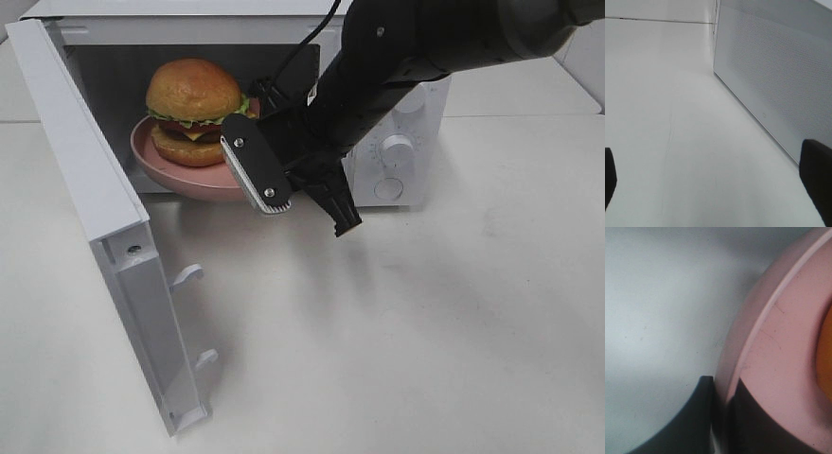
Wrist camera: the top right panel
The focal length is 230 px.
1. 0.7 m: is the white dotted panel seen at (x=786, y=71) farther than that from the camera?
no
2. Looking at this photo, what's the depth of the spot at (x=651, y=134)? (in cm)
approximately 43 cm
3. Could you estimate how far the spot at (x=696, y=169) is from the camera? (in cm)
approximately 39 cm
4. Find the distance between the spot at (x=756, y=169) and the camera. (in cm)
approximately 39 cm
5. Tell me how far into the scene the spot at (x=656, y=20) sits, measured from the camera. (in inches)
approximately 27 in
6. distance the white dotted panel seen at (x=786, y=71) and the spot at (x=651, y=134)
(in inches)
approximately 10 in
